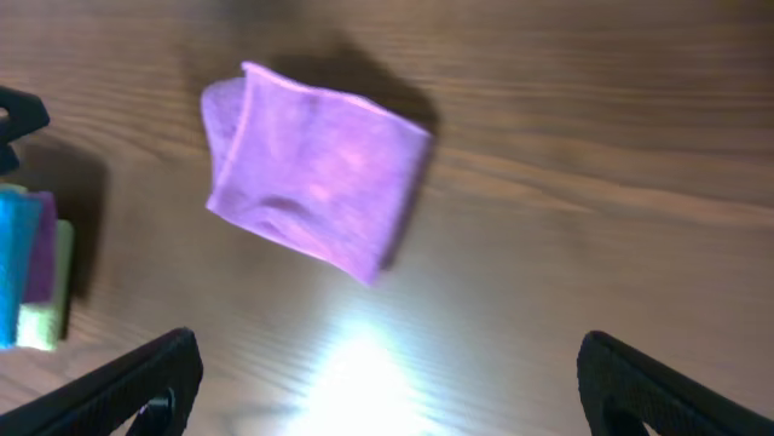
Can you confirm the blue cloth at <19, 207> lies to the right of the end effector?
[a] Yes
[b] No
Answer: [b]
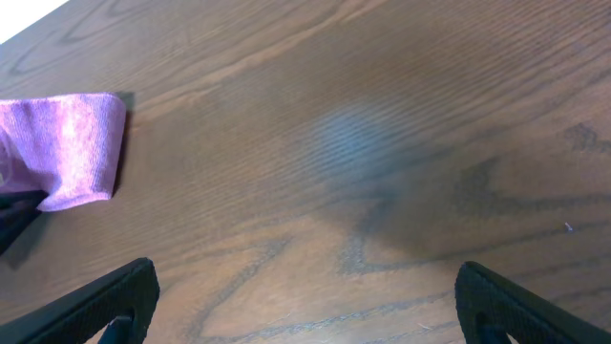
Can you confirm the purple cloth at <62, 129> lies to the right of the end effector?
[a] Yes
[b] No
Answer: [b]
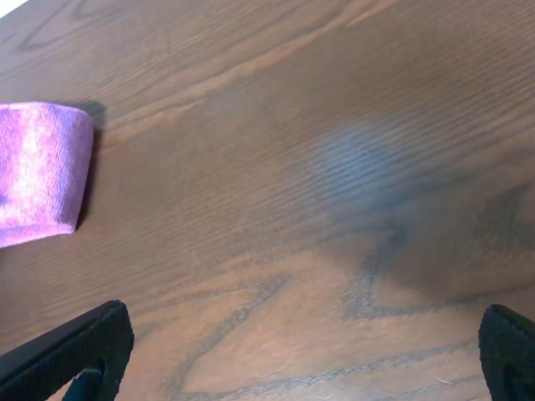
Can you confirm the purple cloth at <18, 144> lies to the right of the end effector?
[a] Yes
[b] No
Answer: [b]
